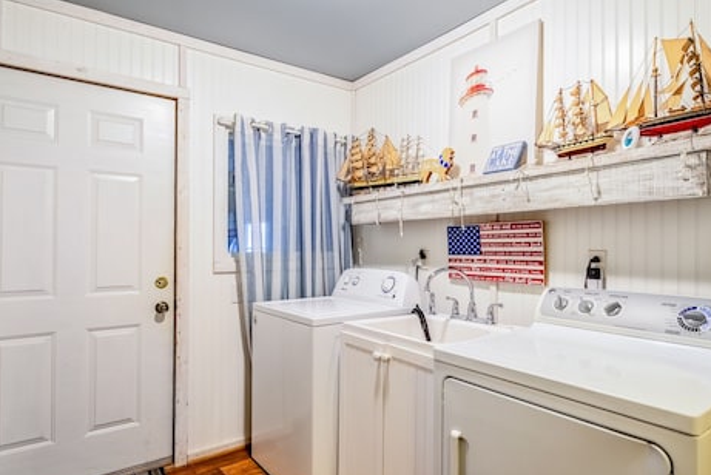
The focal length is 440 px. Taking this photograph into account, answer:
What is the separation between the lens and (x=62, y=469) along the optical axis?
225 cm

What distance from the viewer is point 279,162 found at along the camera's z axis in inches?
109

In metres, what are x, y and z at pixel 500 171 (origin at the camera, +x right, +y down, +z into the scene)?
(0.64, -0.29, 1.94)

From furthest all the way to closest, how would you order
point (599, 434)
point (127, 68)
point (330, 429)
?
1. point (127, 68)
2. point (330, 429)
3. point (599, 434)

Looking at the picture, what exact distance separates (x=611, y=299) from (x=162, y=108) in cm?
241

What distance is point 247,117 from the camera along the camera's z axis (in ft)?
8.98

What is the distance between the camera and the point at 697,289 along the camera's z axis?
1430 mm

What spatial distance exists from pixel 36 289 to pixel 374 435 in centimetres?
175

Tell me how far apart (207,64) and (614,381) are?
8.51 ft

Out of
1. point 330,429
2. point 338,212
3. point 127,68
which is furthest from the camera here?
point 338,212

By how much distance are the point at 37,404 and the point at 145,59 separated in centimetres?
183

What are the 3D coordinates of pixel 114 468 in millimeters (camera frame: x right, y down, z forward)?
(-1252, 1212, 2365)

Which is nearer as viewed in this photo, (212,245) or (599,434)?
(599,434)

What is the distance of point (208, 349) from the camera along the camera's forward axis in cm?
262

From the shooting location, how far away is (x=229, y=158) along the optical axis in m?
2.71

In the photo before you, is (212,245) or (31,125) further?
(212,245)

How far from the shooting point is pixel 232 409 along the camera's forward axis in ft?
8.81

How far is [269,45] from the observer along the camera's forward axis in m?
2.67

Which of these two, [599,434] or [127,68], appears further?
[127,68]

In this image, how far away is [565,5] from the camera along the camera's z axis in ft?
6.17

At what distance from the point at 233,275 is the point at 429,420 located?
158cm

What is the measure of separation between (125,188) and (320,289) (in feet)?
3.99

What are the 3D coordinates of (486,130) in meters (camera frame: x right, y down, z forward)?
(0.65, -0.52, 2.16)
